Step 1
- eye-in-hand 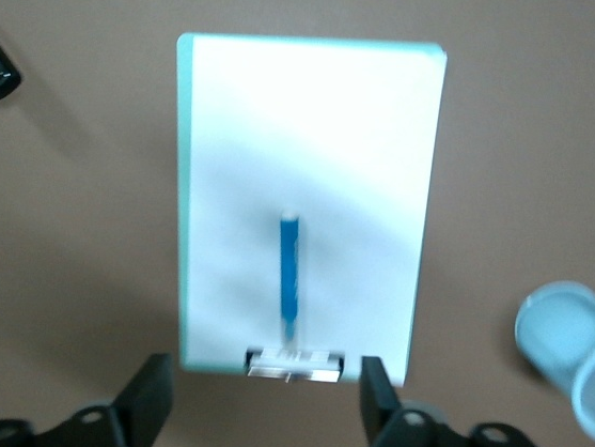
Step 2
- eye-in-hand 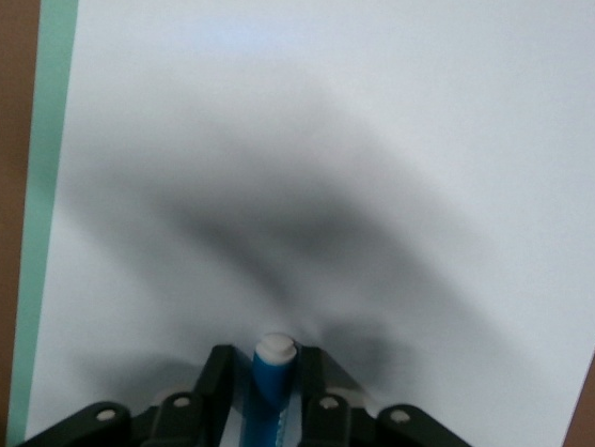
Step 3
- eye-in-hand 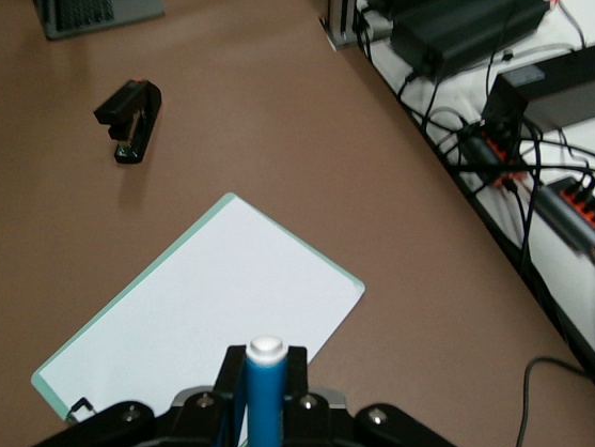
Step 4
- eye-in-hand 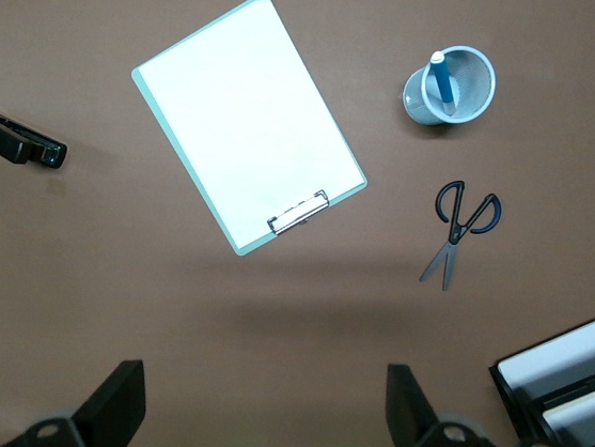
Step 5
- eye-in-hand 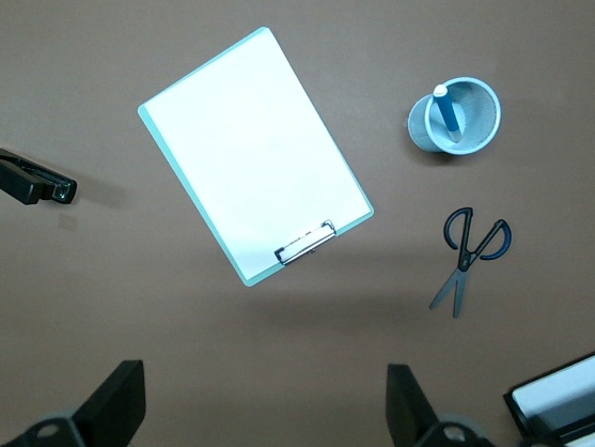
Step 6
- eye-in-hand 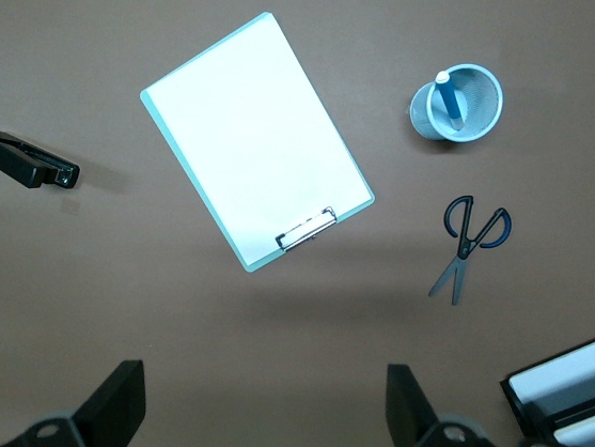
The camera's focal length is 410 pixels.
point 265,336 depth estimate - 642 mm.
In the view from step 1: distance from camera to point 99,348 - 407 mm.
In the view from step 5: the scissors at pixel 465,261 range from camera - 602 mm.
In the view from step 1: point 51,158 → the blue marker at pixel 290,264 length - 235 mm.
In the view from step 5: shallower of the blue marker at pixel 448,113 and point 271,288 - The blue marker at pixel 448,113.
